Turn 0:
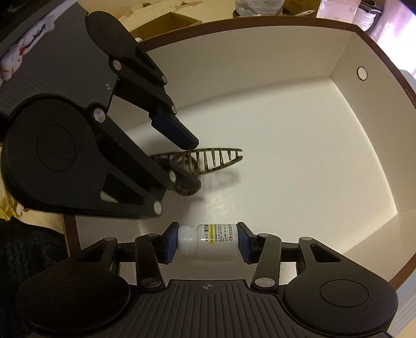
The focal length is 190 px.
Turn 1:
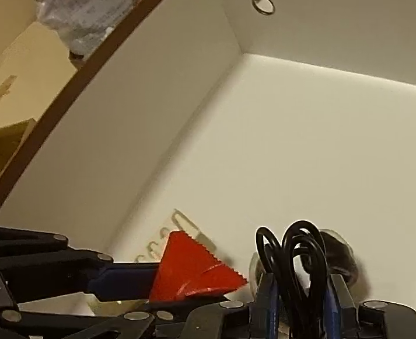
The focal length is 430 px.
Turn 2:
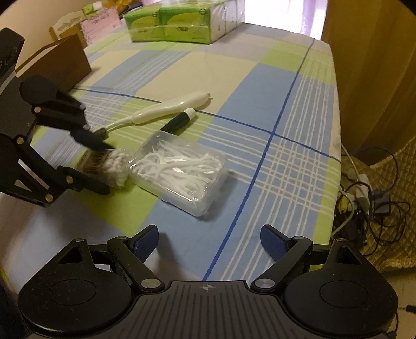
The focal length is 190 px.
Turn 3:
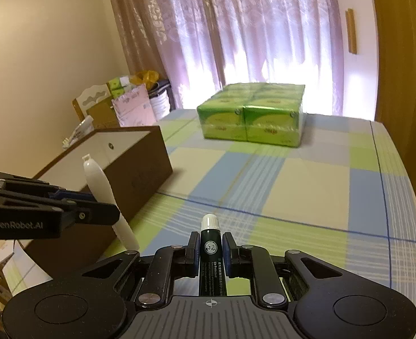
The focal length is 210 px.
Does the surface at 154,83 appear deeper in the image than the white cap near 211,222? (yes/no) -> yes
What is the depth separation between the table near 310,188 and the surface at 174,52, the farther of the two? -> 1207 millimetres
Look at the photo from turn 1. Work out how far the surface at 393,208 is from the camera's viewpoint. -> 251 millimetres
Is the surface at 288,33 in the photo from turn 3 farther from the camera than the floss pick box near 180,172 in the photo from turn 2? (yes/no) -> yes
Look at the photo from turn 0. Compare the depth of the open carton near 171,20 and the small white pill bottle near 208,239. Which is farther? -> the open carton
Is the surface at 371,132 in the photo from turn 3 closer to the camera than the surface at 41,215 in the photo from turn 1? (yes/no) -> no
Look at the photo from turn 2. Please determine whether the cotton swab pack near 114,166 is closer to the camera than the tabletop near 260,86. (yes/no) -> yes
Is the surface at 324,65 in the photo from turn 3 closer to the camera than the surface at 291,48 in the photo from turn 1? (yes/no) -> no
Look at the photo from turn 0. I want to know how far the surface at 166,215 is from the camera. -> 183 millimetres
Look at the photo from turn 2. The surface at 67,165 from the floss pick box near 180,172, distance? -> 177 millimetres
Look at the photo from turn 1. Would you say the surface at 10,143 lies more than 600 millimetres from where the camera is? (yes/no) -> yes
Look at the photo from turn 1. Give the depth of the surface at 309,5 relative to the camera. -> 291 millimetres
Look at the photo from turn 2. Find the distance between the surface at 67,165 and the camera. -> 222 millimetres
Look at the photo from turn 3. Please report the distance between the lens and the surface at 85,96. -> 1339 millimetres
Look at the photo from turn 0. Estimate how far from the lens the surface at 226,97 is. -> 211 millimetres
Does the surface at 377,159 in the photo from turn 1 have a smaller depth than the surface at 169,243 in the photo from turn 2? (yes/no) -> no
